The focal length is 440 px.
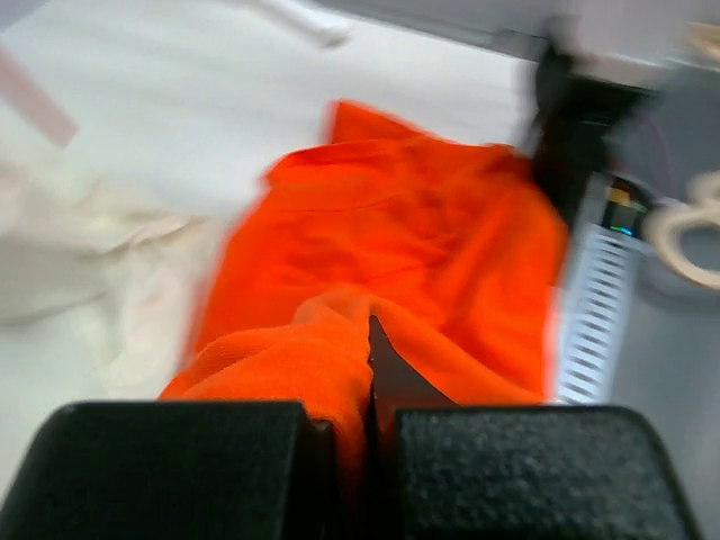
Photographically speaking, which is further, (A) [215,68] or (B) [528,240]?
(A) [215,68]

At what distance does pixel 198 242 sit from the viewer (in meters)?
0.380

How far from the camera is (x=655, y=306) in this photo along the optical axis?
0.353 m

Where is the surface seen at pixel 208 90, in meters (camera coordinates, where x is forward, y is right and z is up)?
(0.519, -0.184, 0.217)

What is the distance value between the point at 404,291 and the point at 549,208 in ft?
0.484

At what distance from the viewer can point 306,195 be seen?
1.311ft

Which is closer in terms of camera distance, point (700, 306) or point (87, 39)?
point (700, 306)

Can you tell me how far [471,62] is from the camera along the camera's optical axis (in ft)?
1.732

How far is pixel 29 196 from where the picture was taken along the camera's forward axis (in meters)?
0.379

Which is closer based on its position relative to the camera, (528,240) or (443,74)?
(528,240)

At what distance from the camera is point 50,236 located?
387 millimetres

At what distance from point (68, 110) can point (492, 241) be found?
1.658ft

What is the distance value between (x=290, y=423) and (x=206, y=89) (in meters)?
0.567

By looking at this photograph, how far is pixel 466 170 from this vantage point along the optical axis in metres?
0.408

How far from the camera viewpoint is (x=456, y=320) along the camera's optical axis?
32.0cm

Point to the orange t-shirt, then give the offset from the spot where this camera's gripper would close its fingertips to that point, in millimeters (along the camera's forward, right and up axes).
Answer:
[394, 224], offset (234, 28, 60)

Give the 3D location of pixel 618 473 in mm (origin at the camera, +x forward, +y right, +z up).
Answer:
(31, 18, -14)

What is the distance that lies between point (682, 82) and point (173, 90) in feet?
1.915
